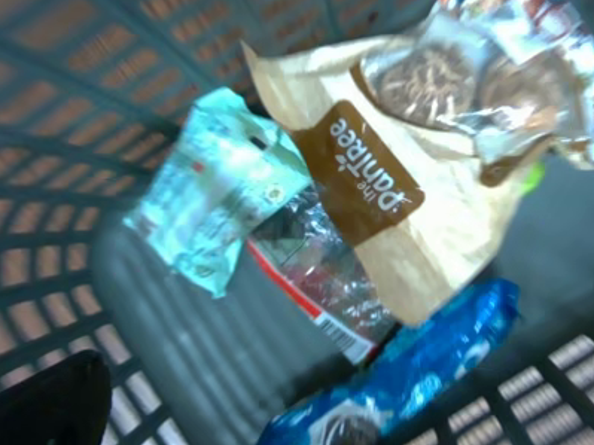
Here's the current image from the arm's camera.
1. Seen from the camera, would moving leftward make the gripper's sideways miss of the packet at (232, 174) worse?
no
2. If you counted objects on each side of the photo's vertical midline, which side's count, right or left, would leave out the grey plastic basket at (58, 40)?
right
